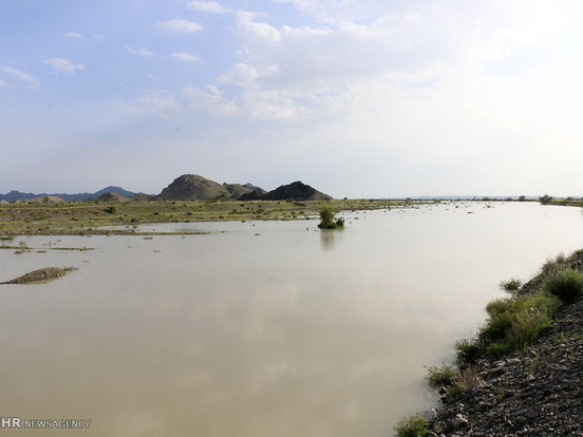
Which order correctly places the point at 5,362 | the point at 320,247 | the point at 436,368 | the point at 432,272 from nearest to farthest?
the point at 436,368
the point at 5,362
the point at 432,272
the point at 320,247

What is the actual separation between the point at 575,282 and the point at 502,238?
31570mm

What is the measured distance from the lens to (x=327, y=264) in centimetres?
2777

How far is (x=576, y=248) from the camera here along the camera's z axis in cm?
3001

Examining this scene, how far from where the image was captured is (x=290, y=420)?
8615 mm

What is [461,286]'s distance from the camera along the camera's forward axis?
19800 mm

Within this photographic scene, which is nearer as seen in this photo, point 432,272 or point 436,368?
point 436,368

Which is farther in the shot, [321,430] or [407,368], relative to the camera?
[407,368]

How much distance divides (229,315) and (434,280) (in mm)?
12499

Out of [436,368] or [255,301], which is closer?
[436,368]

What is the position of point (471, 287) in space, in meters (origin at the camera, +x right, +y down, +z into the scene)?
(9.89, 3.81, 19.51)

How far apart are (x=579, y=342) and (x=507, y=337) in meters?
2.20

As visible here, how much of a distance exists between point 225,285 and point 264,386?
1231 cm

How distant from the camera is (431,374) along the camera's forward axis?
10.2 meters

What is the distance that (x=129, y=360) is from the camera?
1213 centimetres

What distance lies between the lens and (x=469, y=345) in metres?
11.4

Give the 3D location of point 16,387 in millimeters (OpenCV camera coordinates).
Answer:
(-8005, 4948, 10645)

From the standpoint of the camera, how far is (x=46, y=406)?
31.6ft

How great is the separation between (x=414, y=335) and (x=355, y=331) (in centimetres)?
219

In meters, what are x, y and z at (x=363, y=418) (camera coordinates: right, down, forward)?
(1.75, 4.84, 8.64)

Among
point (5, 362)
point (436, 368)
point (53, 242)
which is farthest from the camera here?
point (53, 242)

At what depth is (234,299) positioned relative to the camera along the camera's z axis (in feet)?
62.0

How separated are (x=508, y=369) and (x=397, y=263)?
18.4 meters
